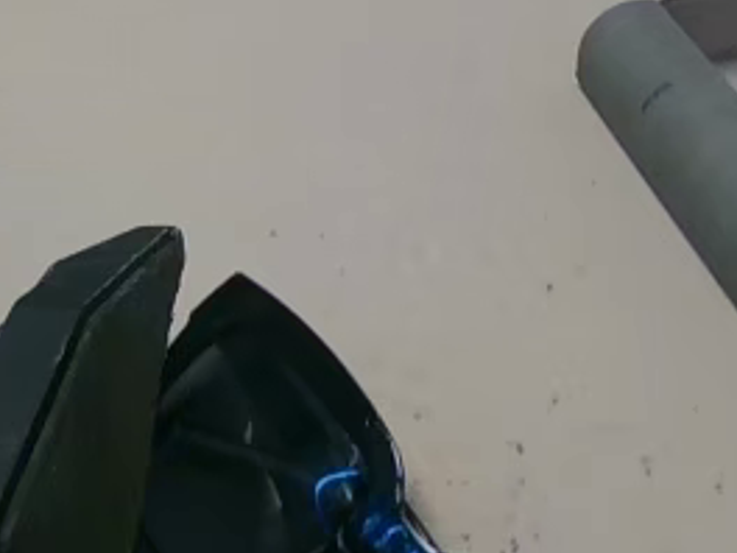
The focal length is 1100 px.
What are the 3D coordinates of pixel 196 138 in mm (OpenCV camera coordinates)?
(-44, -36, 280)

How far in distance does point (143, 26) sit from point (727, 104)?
161mm

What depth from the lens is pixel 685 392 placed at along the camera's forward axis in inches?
9.37

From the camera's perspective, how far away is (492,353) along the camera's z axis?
0.793 feet

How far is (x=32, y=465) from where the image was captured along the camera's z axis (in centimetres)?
8.5

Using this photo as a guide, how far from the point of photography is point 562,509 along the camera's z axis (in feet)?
0.72

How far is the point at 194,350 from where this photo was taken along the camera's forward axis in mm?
220

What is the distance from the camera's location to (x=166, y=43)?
305 millimetres

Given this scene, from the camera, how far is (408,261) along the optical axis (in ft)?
0.85

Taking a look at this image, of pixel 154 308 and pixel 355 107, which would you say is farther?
pixel 355 107

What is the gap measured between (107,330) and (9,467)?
21 millimetres

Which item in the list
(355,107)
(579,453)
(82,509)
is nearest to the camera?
(82,509)

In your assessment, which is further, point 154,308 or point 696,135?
point 696,135

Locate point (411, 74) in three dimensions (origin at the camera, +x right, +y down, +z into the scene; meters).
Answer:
(0.012, -0.057, 0.302)

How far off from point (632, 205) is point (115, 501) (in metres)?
0.20

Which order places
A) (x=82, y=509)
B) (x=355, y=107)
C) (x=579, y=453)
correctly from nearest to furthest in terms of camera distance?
(x=82, y=509)
(x=579, y=453)
(x=355, y=107)

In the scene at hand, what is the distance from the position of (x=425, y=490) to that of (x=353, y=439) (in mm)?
25

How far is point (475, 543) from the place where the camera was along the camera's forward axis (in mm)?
213

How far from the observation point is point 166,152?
0.907ft

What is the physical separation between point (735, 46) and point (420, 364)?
0.15 metres

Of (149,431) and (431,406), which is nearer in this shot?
(149,431)

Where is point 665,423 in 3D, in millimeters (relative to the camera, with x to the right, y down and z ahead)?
(62, 30, 233)

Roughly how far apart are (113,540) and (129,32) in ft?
0.75
